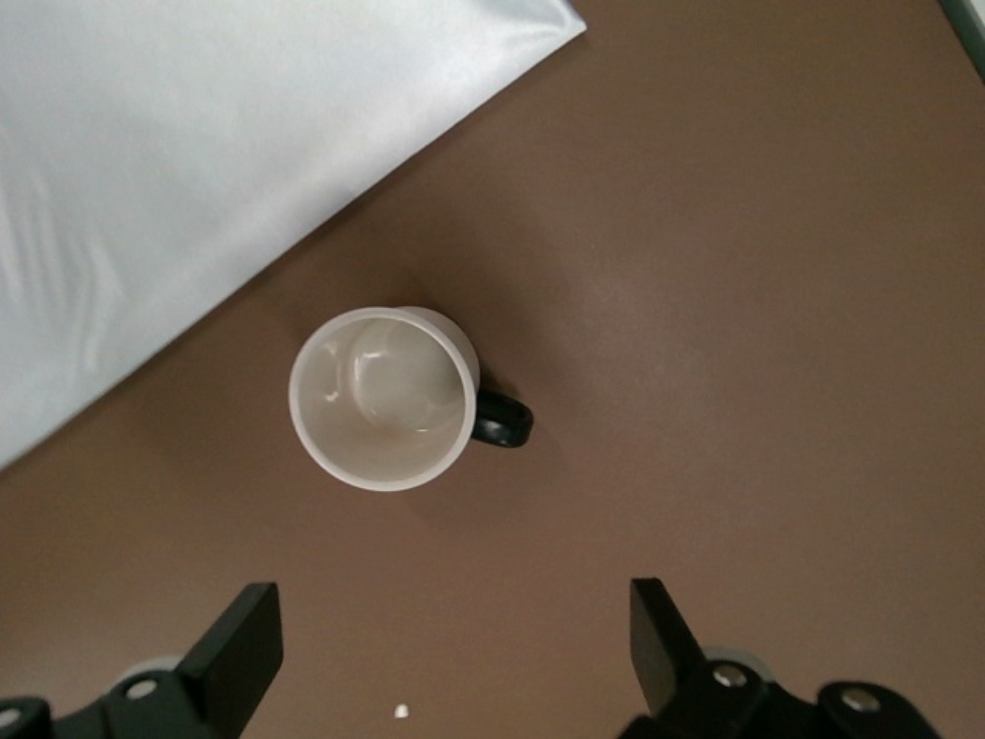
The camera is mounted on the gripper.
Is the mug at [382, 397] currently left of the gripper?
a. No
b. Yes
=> b
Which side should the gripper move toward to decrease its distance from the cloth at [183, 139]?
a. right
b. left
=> b
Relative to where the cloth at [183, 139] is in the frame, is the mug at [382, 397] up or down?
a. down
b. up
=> a
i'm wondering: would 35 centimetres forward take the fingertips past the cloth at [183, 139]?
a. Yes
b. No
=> a
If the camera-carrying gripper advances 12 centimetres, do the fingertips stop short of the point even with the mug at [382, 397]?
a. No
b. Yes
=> b
